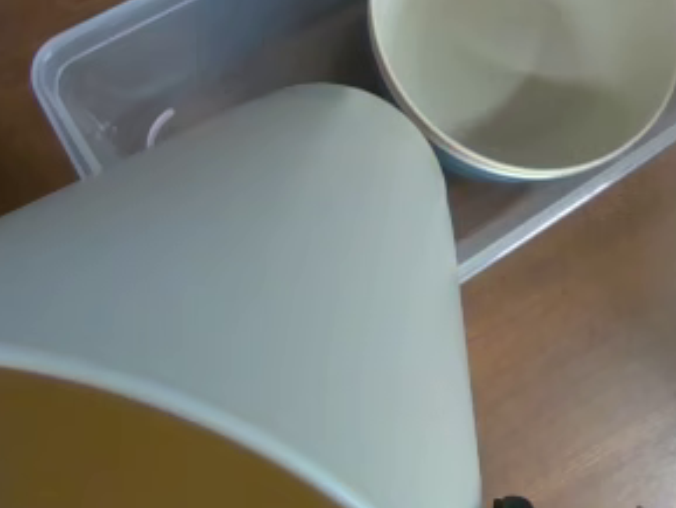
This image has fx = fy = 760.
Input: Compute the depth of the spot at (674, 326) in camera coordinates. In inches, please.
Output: Roughly 18.2 in.
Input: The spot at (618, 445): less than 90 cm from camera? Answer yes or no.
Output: Yes.
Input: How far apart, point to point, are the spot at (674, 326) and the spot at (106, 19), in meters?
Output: Roughly 0.364 m.
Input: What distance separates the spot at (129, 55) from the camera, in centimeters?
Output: Roughly 40.0 cm.
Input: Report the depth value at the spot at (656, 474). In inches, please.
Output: Roughly 17.7 in.
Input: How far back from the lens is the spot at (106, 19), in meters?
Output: Roughly 0.362 m.
